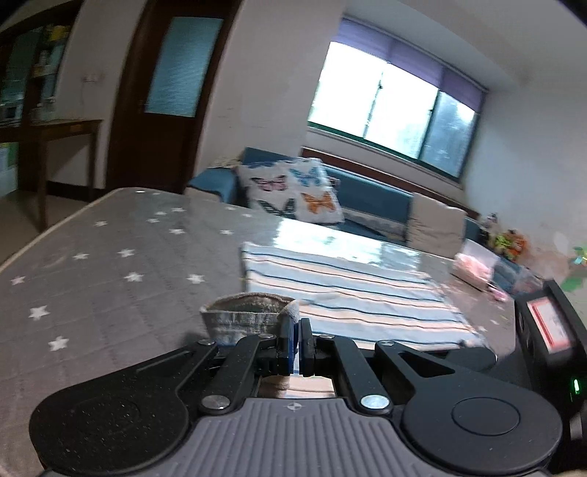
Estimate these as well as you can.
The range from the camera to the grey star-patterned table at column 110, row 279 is 30.3 cm.
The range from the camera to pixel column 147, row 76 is 177.6 cm.
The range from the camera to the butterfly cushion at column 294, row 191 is 167.4 cm.
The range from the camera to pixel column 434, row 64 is 224.4 cm.
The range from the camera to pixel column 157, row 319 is 27.6 cm.
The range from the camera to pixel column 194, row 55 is 183.8 cm.
